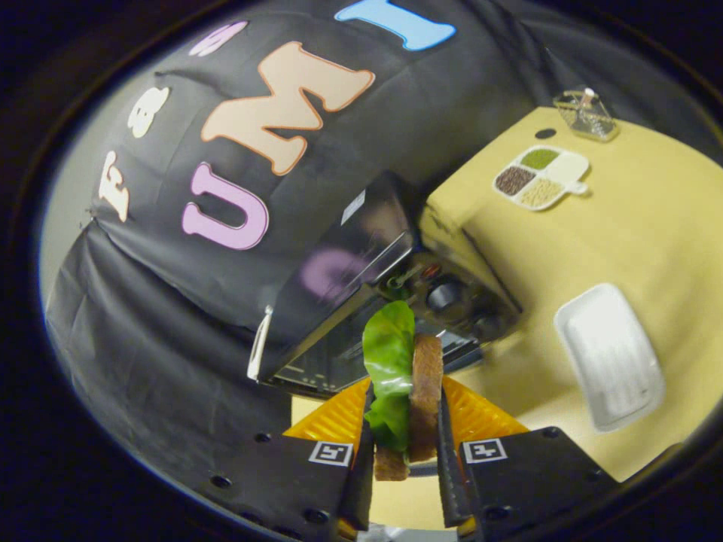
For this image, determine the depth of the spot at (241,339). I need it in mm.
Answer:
837 mm
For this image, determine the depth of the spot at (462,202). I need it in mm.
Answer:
441 mm
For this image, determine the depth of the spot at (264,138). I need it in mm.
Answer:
478 mm
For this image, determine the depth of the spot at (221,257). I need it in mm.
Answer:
739 mm
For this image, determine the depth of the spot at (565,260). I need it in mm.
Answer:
224 mm
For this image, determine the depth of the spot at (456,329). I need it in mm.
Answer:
210 mm
